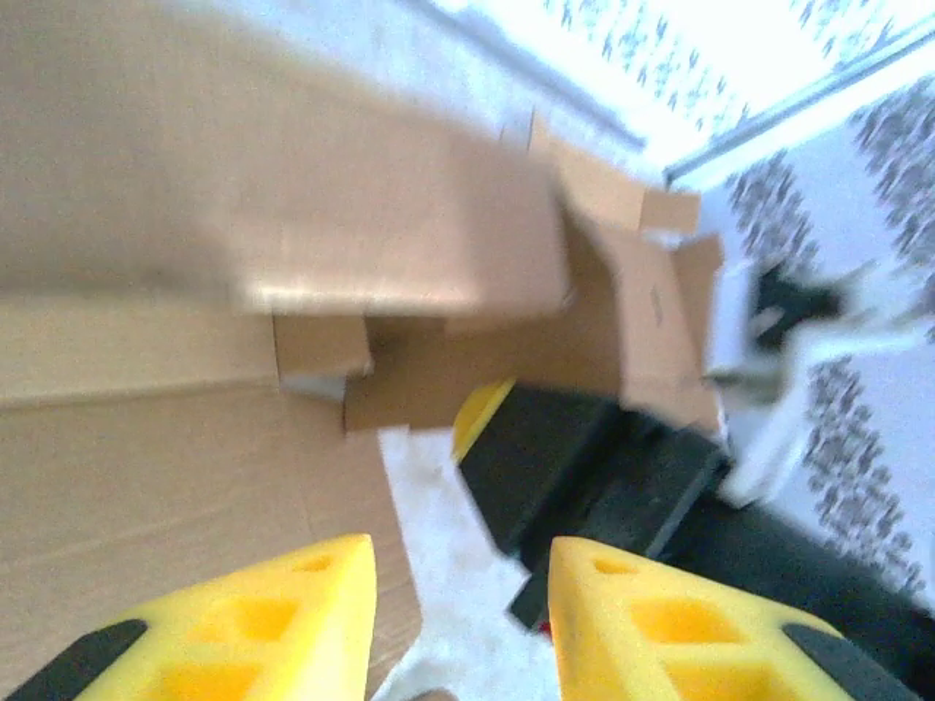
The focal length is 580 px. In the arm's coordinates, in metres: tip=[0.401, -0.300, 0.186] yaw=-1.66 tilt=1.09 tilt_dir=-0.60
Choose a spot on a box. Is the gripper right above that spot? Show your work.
Box: pixel (161, 466)
Going straight down, the gripper lands at: (139, 588)
Offset right in the picture ~ -0.002 m
Offset up in the picture ~ 0.045 m
Picture right, in the arm's axes = (cos(yaw), sin(yaw)) = (cos(-1.66), sin(-1.66)) = (-0.089, -0.996)
Picture up, in the arm's axes = (-sin(yaw), cos(yaw)) = (0.996, -0.089)
Move = offset right * picture right + offset up * picture up = -0.002 * (-0.089, -0.996) + 0.045 * (0.996, -0.089) = (0.045, -0.002) m
Target = tip + move = (0.401, -0.300) + (0.045, -0.002) = (0.446, -0.302) m
Length of the move = sqrt(0.045**2 + (-0.002)**2) = 0.045 m
Lined up (within 0.02 m)? 0.045 >= 0.02, so no
